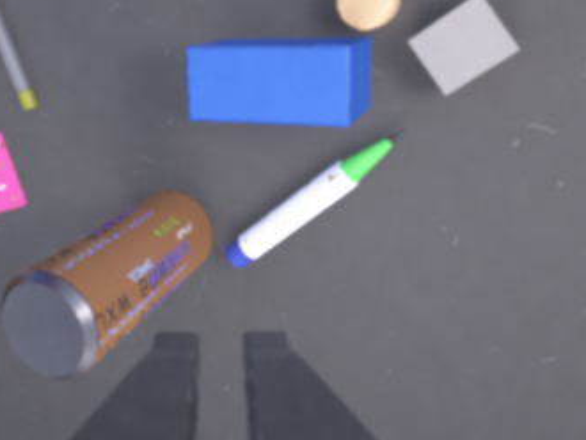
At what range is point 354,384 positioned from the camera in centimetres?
39.5

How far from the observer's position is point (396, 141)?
0.338 m

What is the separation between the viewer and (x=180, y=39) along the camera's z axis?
1.157ft

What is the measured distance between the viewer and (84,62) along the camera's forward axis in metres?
0.375

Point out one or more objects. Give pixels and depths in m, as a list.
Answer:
- marker (306,203): 0.348 m
- can (103,284): 0.281 m
- block (281,80): 0.286 m
- cylinder (368,0): 0.296 m

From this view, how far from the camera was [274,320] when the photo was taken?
397 mm

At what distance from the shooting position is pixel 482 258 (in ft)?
1.139
